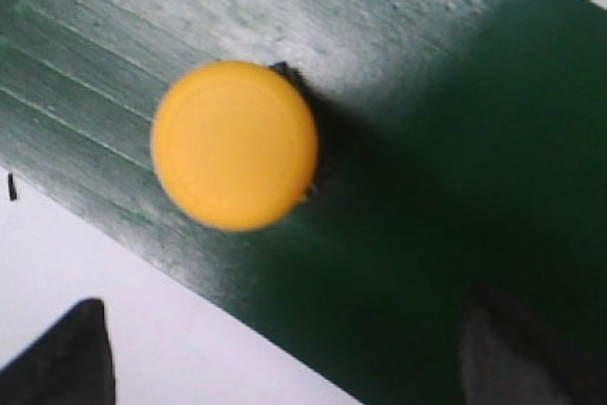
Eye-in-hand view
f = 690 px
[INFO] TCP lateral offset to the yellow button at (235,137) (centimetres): left 1
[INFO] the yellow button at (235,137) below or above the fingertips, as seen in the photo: above
